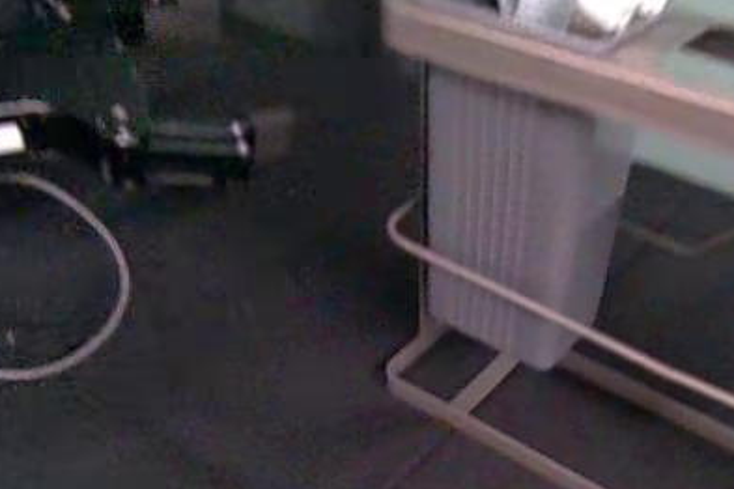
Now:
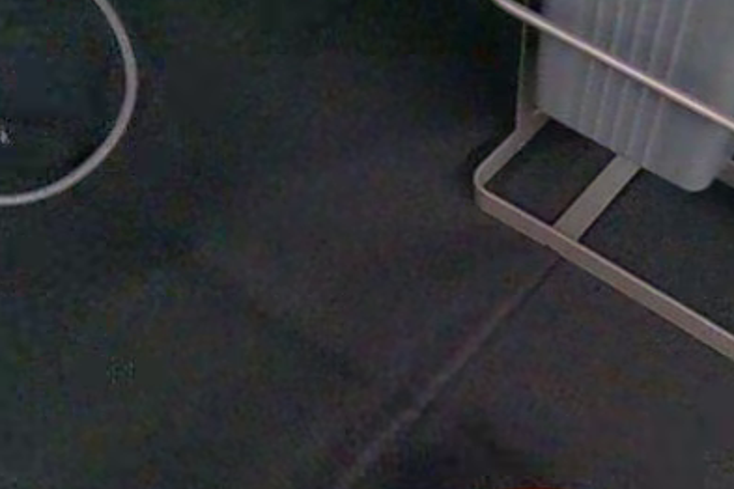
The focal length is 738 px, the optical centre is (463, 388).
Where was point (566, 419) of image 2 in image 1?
out of view
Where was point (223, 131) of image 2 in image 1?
[190, 334]
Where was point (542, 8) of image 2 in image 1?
[429, 246]
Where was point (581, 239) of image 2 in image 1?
[471, 412]
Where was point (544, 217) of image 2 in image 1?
[441, 395]
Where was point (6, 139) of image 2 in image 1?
[13, 338]
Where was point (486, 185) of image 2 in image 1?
[396, 374]
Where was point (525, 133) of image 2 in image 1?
[429, 339]
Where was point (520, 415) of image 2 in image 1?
out of view
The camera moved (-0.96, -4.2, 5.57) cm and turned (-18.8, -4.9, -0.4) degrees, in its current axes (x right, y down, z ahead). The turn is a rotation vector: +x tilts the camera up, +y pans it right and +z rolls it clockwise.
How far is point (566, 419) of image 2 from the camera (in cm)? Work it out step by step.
Match in image 1: out of view, so can't triangulate
Estimated depth ~ 22.3 cm
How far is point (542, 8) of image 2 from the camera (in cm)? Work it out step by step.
Match in image 1: (429, 246)
Lens distortion: small
Corrected for the turn = (429, 246) rotated by (18.8, 4.9, 0.4) degrees = (494, -33)
Parallax in x = 494 - 542 = -48 px
Pixels from centre = 494 - 463 = 31 px
Depth = (focal length * move right - pixels from centre * move ahead) / parallax = (738 * (-0.96) - 31 * 5.57) / (-48) = (-708.48 - 172.67) / (-48) = -881.15 / (-48) = 18.4 cm
